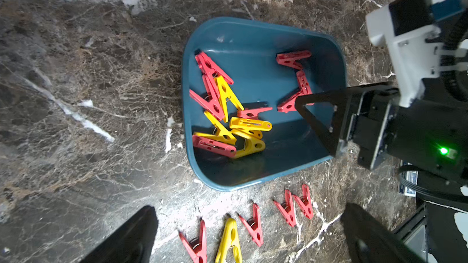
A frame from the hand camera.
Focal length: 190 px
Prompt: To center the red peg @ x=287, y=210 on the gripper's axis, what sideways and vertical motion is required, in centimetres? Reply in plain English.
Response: To center the red peg @ x=287, y=210 on the tool axis, the gripper moves 6.4 centimetres to the right and 19.5 centimetres down.

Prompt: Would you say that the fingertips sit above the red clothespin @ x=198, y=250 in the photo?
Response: Yes.

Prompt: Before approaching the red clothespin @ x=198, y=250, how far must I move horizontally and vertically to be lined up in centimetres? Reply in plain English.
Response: Approximately 6.0 centimetres to the left and 16.5 centimetres down.

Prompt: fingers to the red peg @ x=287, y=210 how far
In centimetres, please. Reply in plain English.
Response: The fingertips are 25.0 centimetres from the red peg @ x=287, y=210.

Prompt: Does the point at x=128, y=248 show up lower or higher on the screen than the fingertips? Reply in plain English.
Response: The point at x=128, y=248 is lower in the shot.

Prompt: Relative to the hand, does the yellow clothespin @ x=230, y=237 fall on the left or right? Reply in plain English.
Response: Looks like left.

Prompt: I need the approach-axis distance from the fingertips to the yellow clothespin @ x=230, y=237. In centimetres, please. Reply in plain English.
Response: Roughly 8.9 centimetres.

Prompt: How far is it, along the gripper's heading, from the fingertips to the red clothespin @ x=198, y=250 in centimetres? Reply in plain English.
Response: That'd be 7.0 centimetres.

